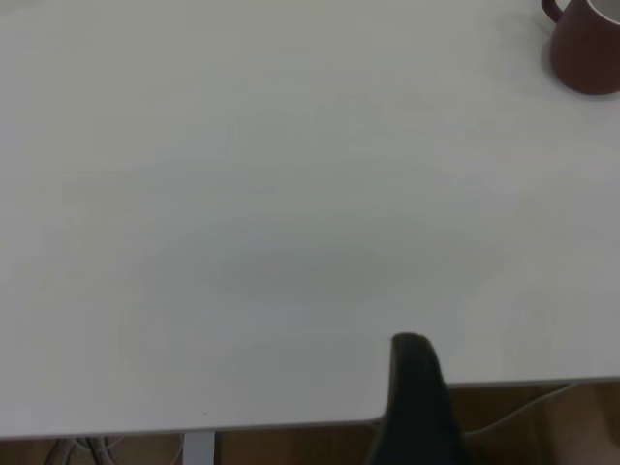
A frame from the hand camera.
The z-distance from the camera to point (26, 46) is 59 cm.
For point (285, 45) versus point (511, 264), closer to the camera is point (511, 264).
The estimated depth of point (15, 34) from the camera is 60 cm.
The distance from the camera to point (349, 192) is 53 cm.
